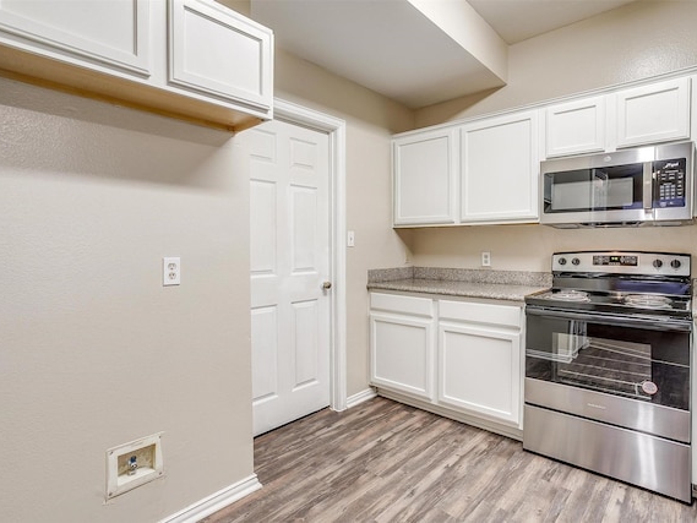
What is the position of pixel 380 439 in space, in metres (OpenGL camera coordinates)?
(0.20, -1.09, -2.46)

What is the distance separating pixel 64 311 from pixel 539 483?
2212 millimetres

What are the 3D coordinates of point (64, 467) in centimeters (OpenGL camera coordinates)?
(-99, -72, -144)

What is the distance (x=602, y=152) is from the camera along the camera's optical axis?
2.23 metres

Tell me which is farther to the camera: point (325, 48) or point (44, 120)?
point (325, 48)

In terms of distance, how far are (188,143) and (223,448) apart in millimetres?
1366

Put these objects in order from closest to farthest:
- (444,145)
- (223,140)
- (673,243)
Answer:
(223,140)
(673,243)
(444,145)

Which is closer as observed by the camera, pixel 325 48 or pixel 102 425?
pixel 102 425

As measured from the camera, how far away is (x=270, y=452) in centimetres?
233

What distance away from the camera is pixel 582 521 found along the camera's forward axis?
1.68 metres

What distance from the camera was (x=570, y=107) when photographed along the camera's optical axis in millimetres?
2334

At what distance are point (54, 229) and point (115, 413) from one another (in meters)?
0.70

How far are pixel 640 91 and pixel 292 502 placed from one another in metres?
2.76

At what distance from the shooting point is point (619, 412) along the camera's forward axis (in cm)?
194

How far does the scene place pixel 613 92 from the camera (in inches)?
86.4

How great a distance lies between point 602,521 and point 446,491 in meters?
0.66

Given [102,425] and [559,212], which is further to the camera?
[559,212]

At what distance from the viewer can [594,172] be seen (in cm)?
221

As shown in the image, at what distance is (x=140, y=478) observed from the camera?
5.26 feet

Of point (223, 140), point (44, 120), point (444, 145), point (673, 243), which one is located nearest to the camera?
point (44, 120)

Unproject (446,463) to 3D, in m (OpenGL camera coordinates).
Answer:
(0.54, -1.11, -2.17)

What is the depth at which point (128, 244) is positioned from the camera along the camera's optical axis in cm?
156

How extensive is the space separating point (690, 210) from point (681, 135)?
39cm
